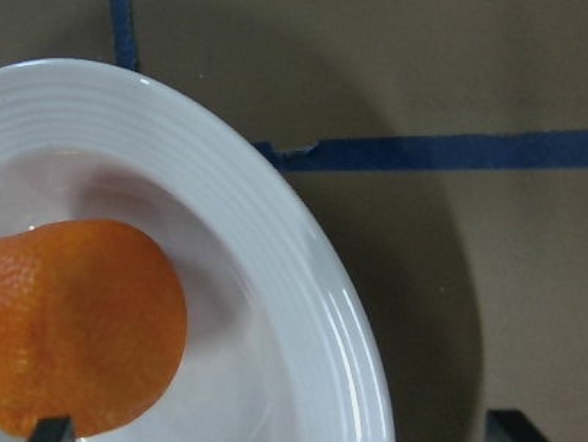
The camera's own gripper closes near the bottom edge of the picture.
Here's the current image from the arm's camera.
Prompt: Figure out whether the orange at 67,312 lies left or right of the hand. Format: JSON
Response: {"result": "left"}

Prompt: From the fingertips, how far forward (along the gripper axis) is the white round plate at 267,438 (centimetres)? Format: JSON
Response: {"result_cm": 6.5}

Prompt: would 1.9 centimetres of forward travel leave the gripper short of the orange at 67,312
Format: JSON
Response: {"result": true}

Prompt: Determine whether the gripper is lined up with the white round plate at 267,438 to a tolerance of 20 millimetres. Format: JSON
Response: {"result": false}

